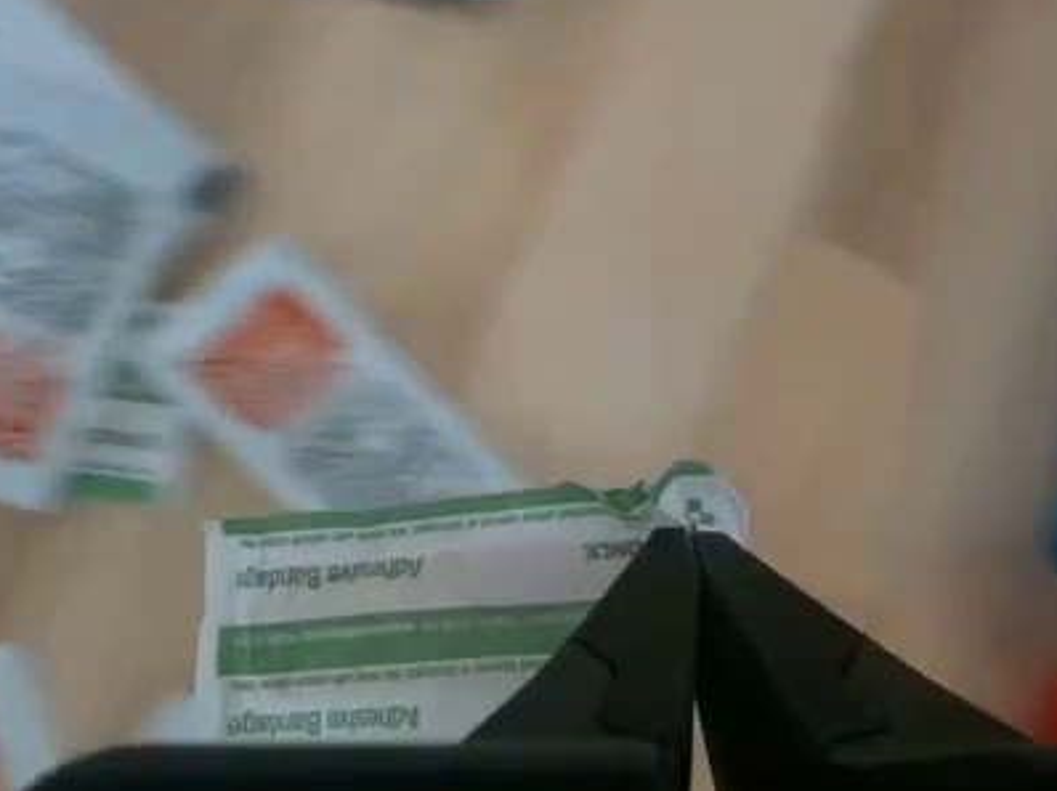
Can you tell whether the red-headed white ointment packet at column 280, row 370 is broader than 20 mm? Yes
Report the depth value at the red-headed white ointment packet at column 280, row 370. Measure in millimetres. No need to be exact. 151
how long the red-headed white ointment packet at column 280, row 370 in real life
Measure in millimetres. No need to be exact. 51
